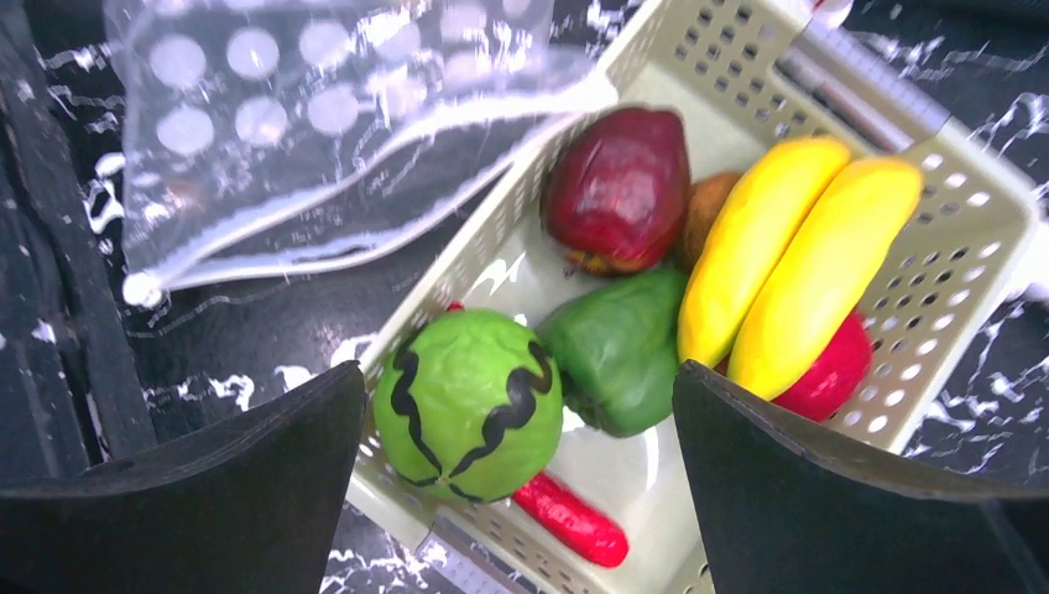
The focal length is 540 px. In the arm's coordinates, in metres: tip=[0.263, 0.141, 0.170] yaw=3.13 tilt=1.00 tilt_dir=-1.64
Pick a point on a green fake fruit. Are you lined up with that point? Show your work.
Green fake fruit: pixel (468, 402)
Spot straight below the gripper: (490, 366)
Gap right in the image ≈ -0.009 m
Gap up in the image ≈ -0.013 m
Image right, in the arm's axes = (cos(yaw), sin(yaw)) = (cos(3.13), sin(3.13)) = (-1.000, 0.012)
Image up, in the arm's axes = (-sin(yaw), cos(yaw)) = (-0.012, -1.000)
Move = gap right * image right + gap up * image up = -0.009 * (-1.000, 0.012) + (-0.013) * (-0.012, -1.000) = (0.009, 0.013) m
Goal = tip + move = (0.263, 0.141) + (0.009, 0.013) = (0.272, 0.154) m
Distance to move = sqrt(0.009^2 + 0.013^2) = 0.016 m
Lined up (within 0.02 m)? 0.016 < 0.02, so yes
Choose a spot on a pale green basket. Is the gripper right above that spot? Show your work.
Pale green basket: pixel (700, 56)
Spot straight below the gripper: (490, 366)
Gap right in the image ≈ 0.120 m
Gap up in the image ≈ 0.170 m
Image right, in the arm's axes = (cos(yaw), sin(yaw)) = (cos(3.13), sin(3.13)) = (-1.000, 0.012)
Image up, in the arm's axes = (-sin(yaw), cos(yaw)) = (-0.012, -1.000)
Move = gap right * image right + gap up * image up = 0.120 * (-1.000, 0.012) + 0.170 * (-0.012, -1.000) = (-0.122, -0.169) m
Goal = tip + move = (0.263, 0.141) + (-0.122, -0.169) = (0.141, -0.028) m
Distance to move = sqrt((-0.122)^2 + (-0.169)^2) = 0.208 m
Lined up (within 0.02 m)? 0.208 >= 0.02, so no
